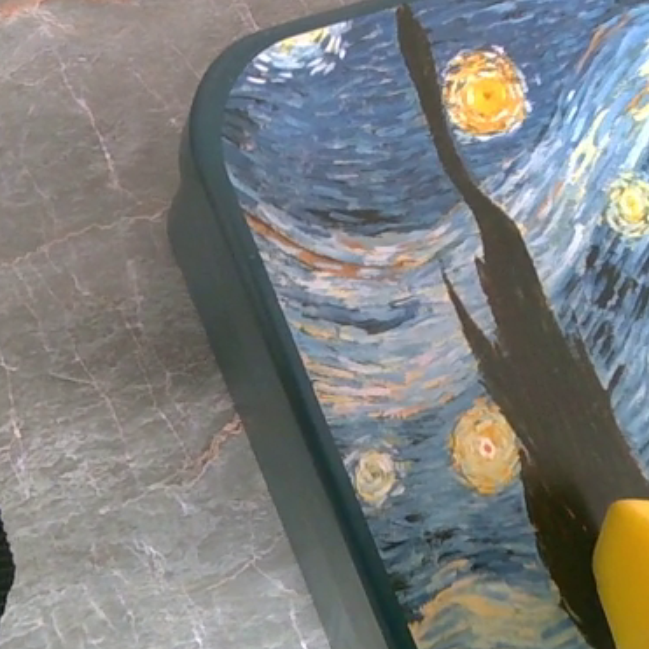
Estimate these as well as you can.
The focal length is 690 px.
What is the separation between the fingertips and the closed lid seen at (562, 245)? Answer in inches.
2 in
